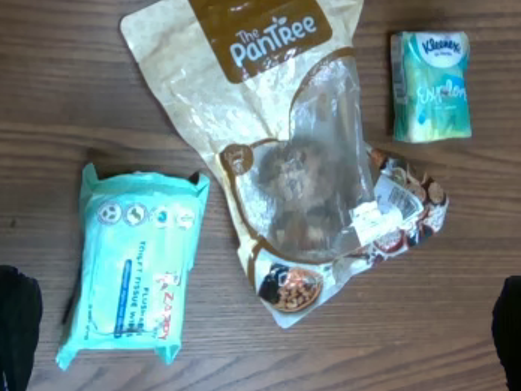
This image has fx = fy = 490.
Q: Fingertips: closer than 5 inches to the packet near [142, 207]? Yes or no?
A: no
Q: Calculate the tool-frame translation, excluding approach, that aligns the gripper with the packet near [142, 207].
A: left 2.8 inches, down 4.0 inches
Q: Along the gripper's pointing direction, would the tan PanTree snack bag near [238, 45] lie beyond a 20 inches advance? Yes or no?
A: no
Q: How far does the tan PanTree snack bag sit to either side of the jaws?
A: left 0.5 inches
